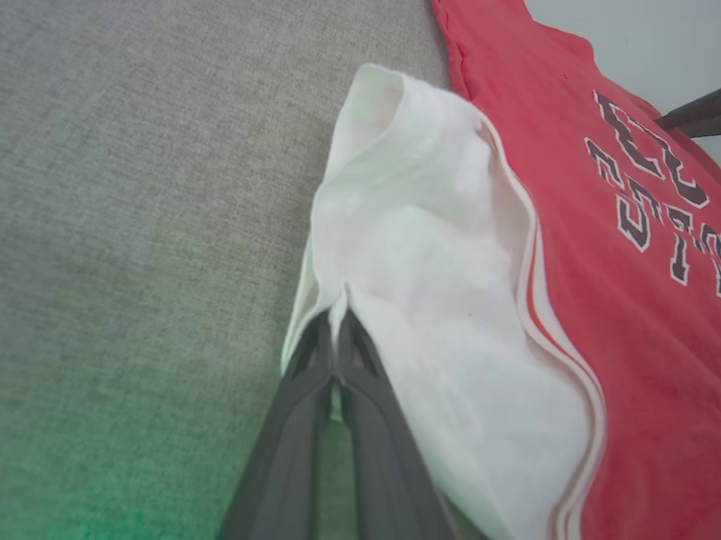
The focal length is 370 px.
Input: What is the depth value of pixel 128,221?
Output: approx. 8.9cm
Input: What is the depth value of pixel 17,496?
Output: approx. 6.6cm
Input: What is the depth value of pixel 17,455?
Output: approx. 6.8cm
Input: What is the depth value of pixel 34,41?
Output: approx. 9.2cm
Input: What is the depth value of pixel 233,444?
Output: approx. 8.4cm
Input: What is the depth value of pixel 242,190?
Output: approx. 10.3cm
